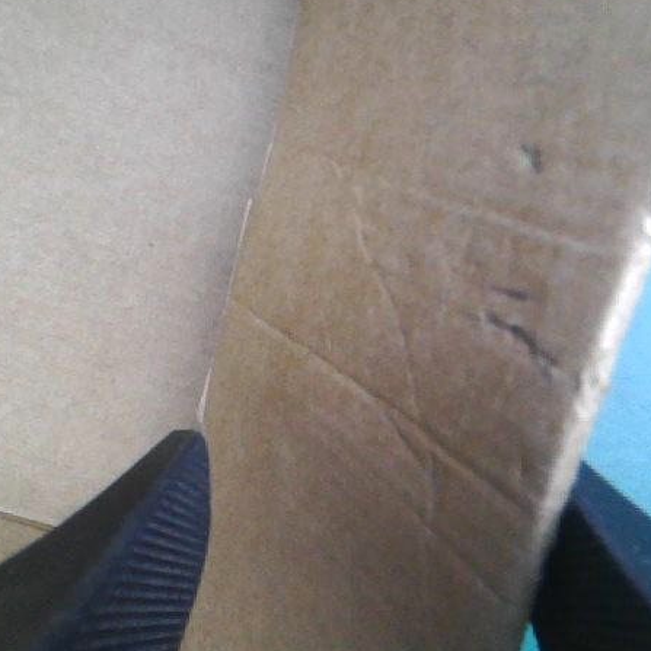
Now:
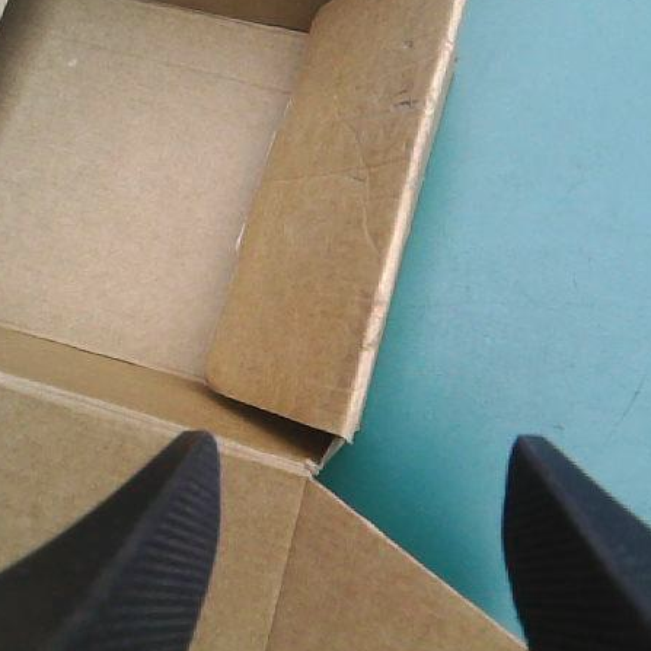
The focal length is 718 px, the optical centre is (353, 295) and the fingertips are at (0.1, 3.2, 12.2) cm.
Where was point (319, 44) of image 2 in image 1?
[325, 12]
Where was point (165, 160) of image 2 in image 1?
[59, 203]
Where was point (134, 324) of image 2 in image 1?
[50, 470]
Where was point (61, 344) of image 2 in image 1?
out of view
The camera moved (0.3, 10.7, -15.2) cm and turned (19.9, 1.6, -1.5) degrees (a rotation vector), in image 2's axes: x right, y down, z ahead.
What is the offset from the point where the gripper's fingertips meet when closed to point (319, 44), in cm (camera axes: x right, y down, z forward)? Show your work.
In image 1: (325, 12)
Lens distortion: small
Without the rotation = (325, 12) rotated by (-19.9, -1.6, 1.5) degrees = (311, 274)
Disparity in y = 274 - 44 = 230 px
Pixels from centre = 274 - 295 = -21 px
Depth = (focal length · move down - pixels from centre · move ahead) / disparity = (718 · 10.7 - (-21) · (-15.2)) / 230 = (7682.6 - 319.2) / 230 = 7363.4 / 230 = 32.0 cm
Right of the camera = (x - centre x) · depth / focal length = (319 - 353) · 32.0 / 718 = -1.5 cm
Down from the camera = (y - centre y) · depth / focal length = (44 - 295) · 32.0 / 718 = -11.2 cm
Offset = (right, down, depth) - fingertips = (-1.5, -11.2, 32.0) - (0.1, 3.2, 12.2) = (-1.6, -14.4, 19.8) cm
Would the fingertips close on that exact spot? no
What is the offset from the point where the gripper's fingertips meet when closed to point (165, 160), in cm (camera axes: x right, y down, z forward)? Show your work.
In image 1: (59, 203)
Lens distortion: small
Without the rotation = (59, 203) rotated by (-19.9, -1.6, 1.5) degrees = (30, 448)
Disparity in y = 448 - 160 = 288 px
Pixels from centre = 448 - 295 = 153 px
Depth = (focal length · move down - pixels from centre · move ahead) / disparity = (718 · 10.7 - 153 · (-15.2)) / 288 = (7682.6 - (-2325.6)) / 288 = 10008.2 / 288 = 34.8 cm
Right of the camera = (x - centre x) · depth / focal length = (165 - 353) · 34.8 / 718 = -9.1 cm
Down from the camera = (y - centre y) · depth / focal length = (160 - 295) · 34.8 / 718 = -6.5 cm
Offset = (right, down, depth) - fingertips = (-9.1, -6.5, 34.8) - (0.1, 3.2, 12.2) = (-9.2, -9.7, 22.6) cm
Would the fingertips close on that exact spot? no
